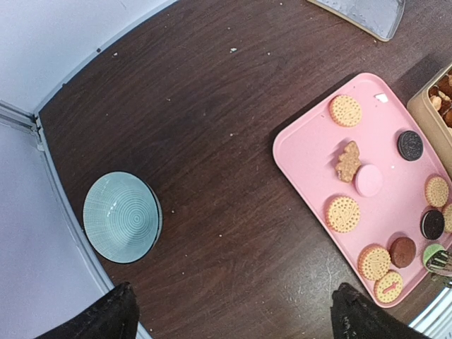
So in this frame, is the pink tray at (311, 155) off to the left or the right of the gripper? Right.
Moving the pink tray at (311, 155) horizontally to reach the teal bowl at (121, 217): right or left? Left.
